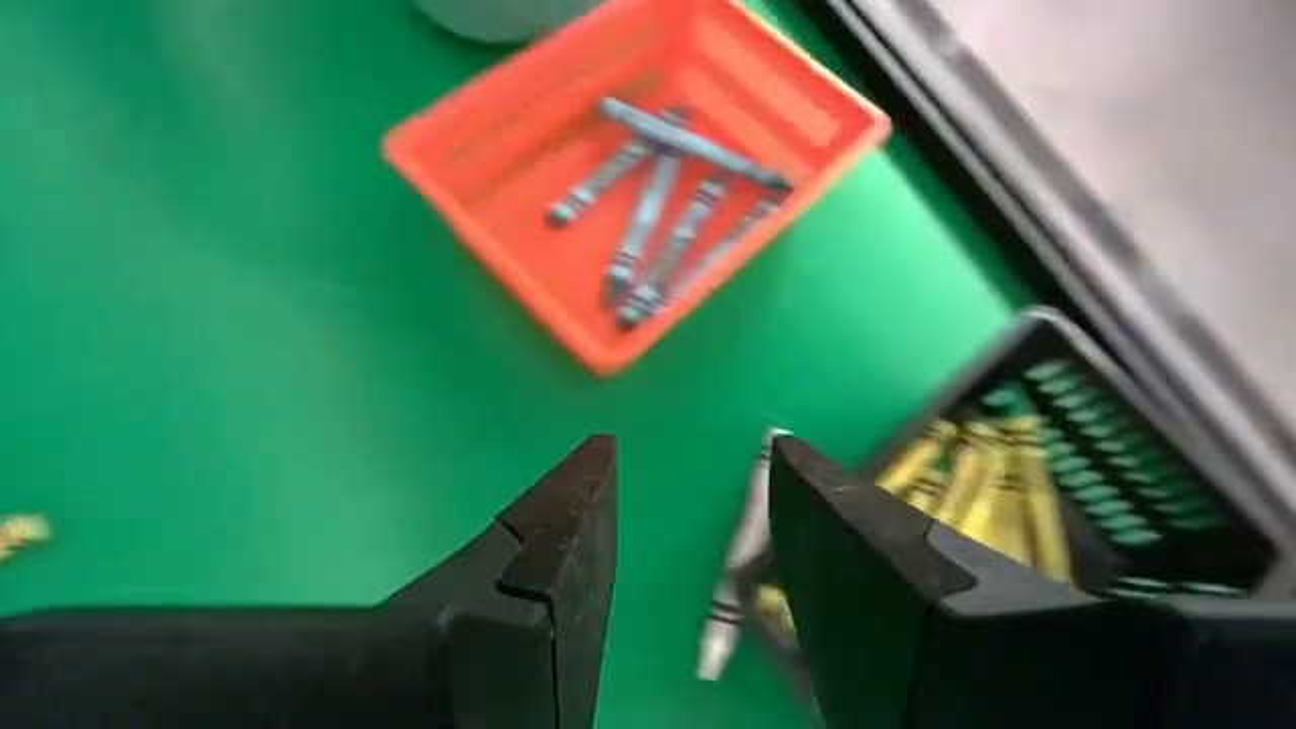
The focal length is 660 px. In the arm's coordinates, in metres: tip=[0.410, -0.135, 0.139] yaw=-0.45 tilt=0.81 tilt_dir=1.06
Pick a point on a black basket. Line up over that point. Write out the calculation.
Black basket: pixel (1163, 537)
Where the gripper would land: (652, 579)
Gap right in the image ≈ 0.184 m
Gap up in the image ≈ 0.013 m
Image right, in the arm's axes = (cos(yaw), sin(yaw)) = (cos(-0.45), sin(-0.45)) = (0.900, -0.435)
Image up, in the arm's axes = (-sin(yaw), cos(yaw)) = (0.435, 0.900)
Move = gap right · image right + gap up · image up = 0.184 · (0.900, -0.435) + 0.013 · (0.435, 0.900) = (0.171, -0.068) m
Target = tip + move = (0.410, -0.135) + (0.171, -0.068) = (0.581, -0.203) m
Distance to move = √(0.171² + (-0.068)²) = 0.184 m
Lined up before moving (within 0.02 m)? 0.184 ≥ 0.02, so no
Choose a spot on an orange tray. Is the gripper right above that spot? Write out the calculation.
Orange tray: pixel (511, 140)
Where the gripper would land: (652, 579)
Gap right in the image ≈ -0.058 m
Gap up in the image ≈ 0.160 m
Image right, in the arm's axes = (cos(yaw), sin(yaw)) = (cos(-0.45), sin(-0.45)) = (0.900, -0.435)
Image up, in the arm's axes = (-sin(yaw), cos(yaw)) = (0.435, 0.900)
Move = gap right · image right + gap up · image up = -0.058 · (0.900, -0.435) + 0.160 · (0.435, 0.900) = (0.017, 0.169) m
Target = tip + move = (0.410, -0.135) + (0.017, 0.169) = (0.427, 0.034) m
Distance to move = √(0.017² + 0.169²) = 0.170 m
Lined up (within 0.02 m)? 0.170 ≥ 0.02, so no
